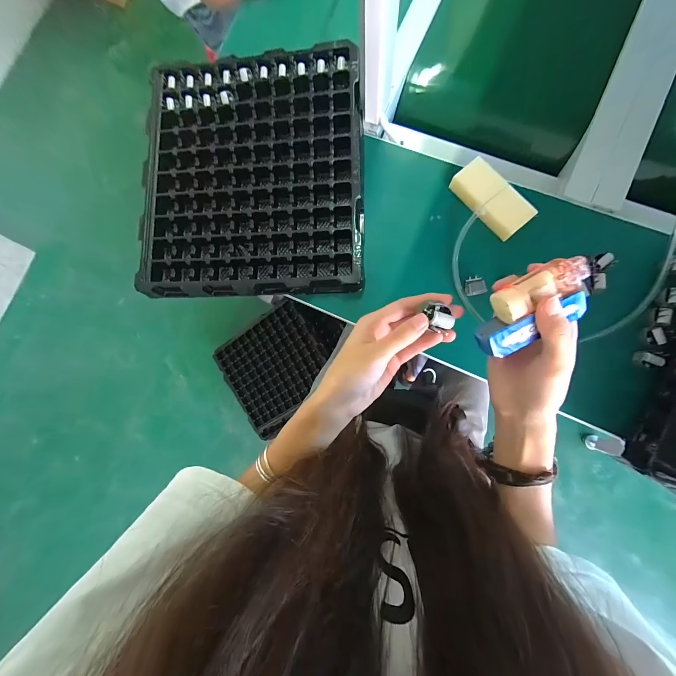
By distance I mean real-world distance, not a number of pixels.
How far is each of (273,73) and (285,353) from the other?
72.0 centimetres

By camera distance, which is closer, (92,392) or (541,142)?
(541,142)

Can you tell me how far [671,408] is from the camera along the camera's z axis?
342mm

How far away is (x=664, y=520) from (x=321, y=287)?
138.5cm

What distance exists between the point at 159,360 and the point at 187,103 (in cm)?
111.0

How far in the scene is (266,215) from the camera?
0.451 meters

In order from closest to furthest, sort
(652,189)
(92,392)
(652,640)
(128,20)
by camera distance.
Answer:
(652,640), (652,189), (92,392), (128,20)

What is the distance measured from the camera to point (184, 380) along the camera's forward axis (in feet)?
4.145

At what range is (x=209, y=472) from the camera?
335 mm

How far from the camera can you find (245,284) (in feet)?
1.439

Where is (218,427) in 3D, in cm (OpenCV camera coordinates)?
(-53.4, 40.2, 127.5)

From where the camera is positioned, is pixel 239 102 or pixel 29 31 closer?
pixel 239 102

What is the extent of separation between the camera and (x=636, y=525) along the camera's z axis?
0.978 metres

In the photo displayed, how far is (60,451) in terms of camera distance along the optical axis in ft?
4.321

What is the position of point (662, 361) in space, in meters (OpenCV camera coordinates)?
(0.417, 0.030, 0.366)

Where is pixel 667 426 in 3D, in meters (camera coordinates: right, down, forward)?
(0.390, 0.105, 0.338)

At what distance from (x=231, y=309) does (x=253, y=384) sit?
35.9cm

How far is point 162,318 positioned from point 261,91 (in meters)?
1.141

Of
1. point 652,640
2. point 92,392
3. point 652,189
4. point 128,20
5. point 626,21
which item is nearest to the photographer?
point 652,640

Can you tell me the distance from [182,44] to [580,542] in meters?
2.972

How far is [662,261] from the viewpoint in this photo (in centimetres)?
38.6

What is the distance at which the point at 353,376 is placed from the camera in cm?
24.4

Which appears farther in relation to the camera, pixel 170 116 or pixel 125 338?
pixel 125 338
